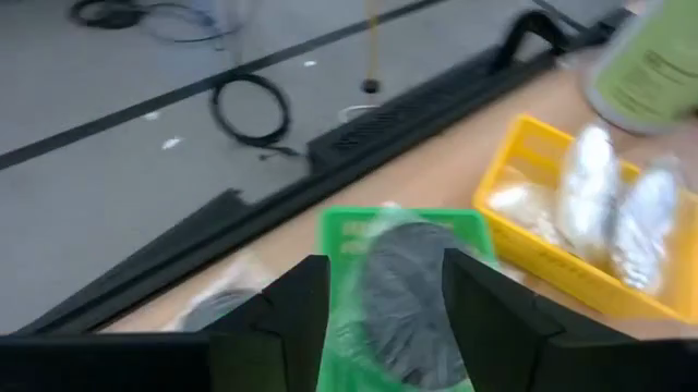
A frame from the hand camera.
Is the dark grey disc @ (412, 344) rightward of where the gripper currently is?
Yep.

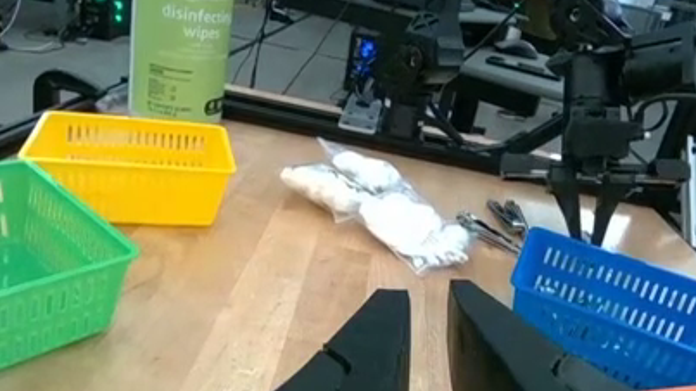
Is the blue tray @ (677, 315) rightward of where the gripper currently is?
Yep.

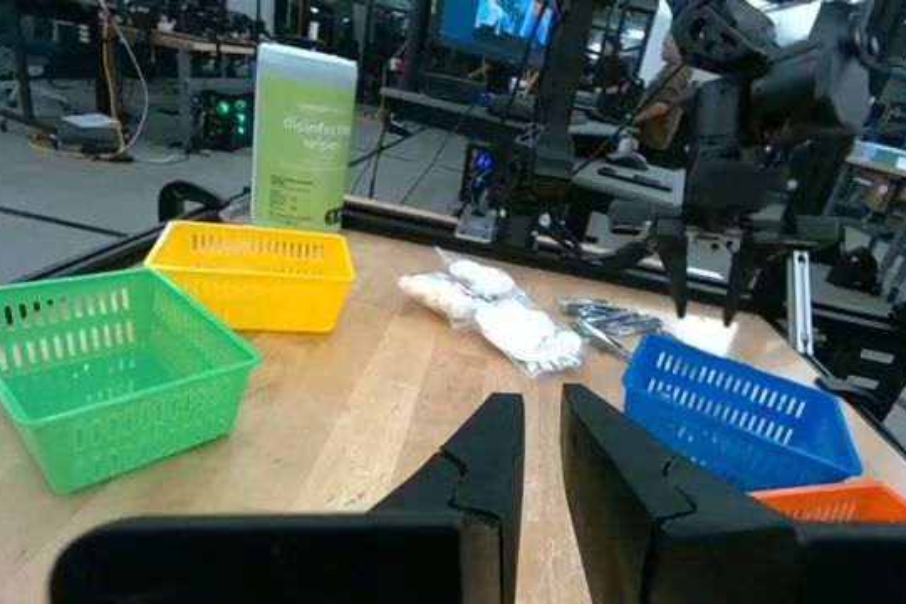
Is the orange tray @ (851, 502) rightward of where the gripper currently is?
Yep.

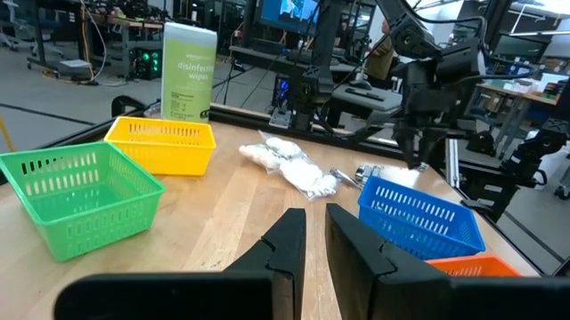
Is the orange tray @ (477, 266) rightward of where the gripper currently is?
Yep.

